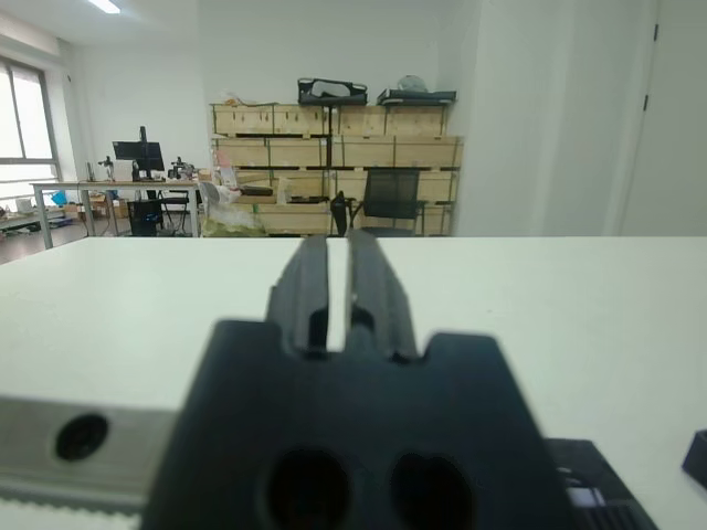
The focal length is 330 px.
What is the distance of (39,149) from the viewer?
398.0 centimetres

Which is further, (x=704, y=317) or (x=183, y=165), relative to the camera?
(x=183, y=165)

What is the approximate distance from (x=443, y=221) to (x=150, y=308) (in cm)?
257.9

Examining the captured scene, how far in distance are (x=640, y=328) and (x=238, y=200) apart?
2.448 m

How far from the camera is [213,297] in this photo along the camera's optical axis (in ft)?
1.132

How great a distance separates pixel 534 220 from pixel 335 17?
91.69 inches

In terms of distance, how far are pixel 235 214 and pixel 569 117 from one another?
2506mm

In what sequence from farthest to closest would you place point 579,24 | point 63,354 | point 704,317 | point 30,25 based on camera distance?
1. point 30,25
2. point 579,24
3. point 704,317
4. point 63,354

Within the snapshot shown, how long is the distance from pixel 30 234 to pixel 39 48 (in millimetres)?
2063

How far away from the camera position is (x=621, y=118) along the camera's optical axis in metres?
2.252

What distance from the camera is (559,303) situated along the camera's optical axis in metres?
0.340

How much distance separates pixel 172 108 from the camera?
3613mm

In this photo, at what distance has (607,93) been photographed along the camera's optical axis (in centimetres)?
222.8

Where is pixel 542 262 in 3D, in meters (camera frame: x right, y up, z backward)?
(0.324, 0.007, -0.505)

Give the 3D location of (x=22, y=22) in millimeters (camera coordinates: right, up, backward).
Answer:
(-3231, 2534, -3180)

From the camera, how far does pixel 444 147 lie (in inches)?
99.39

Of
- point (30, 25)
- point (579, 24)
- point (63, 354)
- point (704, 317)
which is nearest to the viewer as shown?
point (63, 354)

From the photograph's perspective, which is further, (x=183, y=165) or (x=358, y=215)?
(x=183, y=165)

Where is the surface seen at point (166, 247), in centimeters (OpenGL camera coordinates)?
(-28.9, 3.2, -56.2)

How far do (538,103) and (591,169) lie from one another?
24.41 inches

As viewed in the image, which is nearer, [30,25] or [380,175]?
[380,175]

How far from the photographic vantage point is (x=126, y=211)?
3.864 metres

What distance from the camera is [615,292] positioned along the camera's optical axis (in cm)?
37.7
